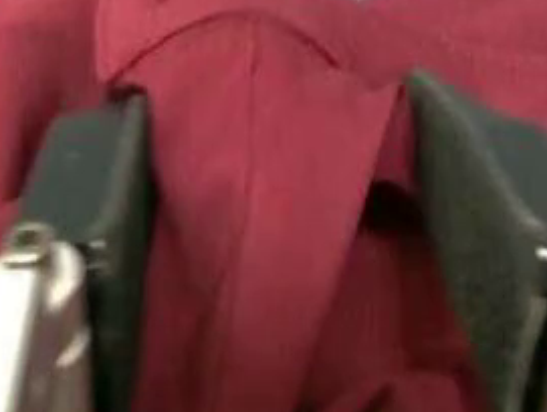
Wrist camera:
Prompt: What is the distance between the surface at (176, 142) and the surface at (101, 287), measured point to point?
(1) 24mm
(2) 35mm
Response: 2

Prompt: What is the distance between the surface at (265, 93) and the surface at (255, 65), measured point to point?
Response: 5mm

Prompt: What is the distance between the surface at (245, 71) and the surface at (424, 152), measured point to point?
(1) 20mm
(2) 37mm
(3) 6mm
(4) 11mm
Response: 2

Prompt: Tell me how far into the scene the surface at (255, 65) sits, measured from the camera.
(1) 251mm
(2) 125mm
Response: 2

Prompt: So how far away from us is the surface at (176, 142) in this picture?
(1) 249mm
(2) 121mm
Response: 2

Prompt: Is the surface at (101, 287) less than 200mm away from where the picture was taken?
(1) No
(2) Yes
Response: 2

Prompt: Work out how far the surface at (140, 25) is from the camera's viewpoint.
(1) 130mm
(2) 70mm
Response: 1

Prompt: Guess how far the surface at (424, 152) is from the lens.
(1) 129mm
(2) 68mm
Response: 1

